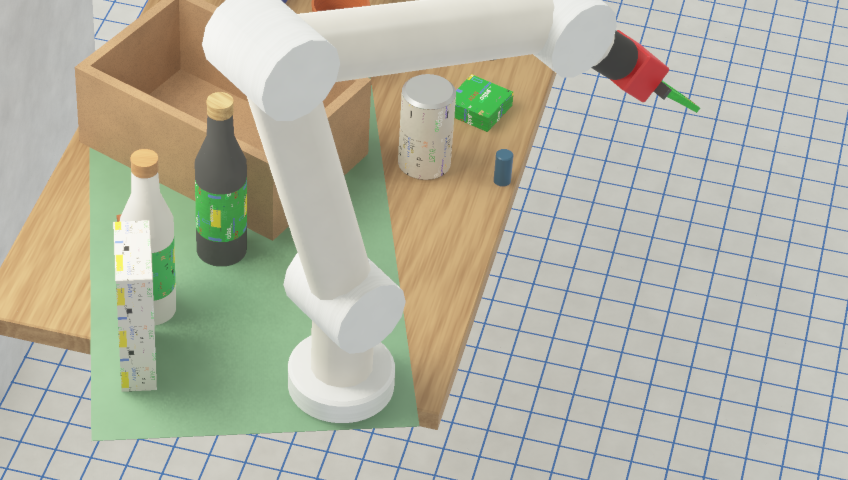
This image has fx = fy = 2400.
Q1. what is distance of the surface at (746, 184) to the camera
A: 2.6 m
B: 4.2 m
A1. B

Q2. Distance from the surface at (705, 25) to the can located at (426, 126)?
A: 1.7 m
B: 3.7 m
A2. A

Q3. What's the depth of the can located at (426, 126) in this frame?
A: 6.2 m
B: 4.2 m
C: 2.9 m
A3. C

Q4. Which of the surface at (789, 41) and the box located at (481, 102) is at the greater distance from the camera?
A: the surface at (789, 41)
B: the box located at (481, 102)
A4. A

